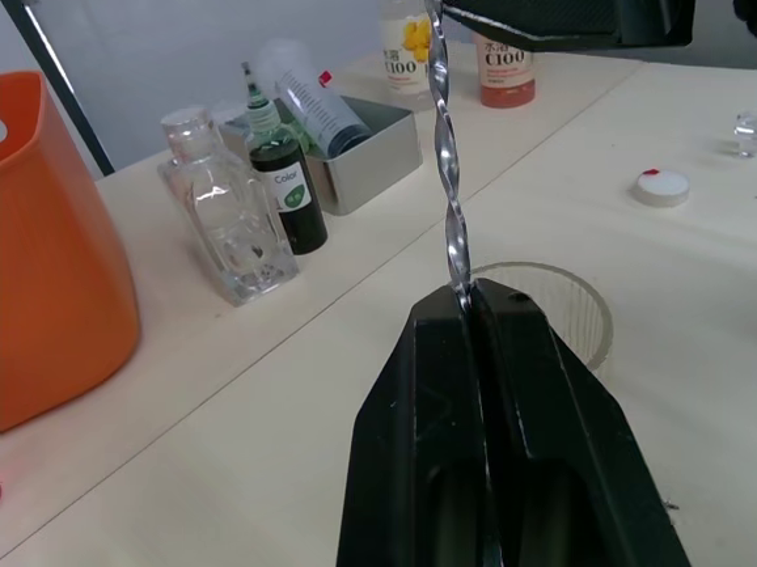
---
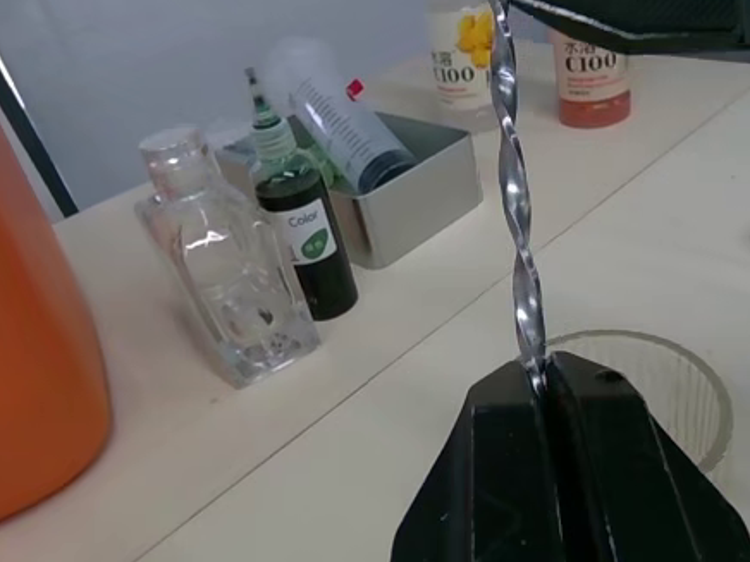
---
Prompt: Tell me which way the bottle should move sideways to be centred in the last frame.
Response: right

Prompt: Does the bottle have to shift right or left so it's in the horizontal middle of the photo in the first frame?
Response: right

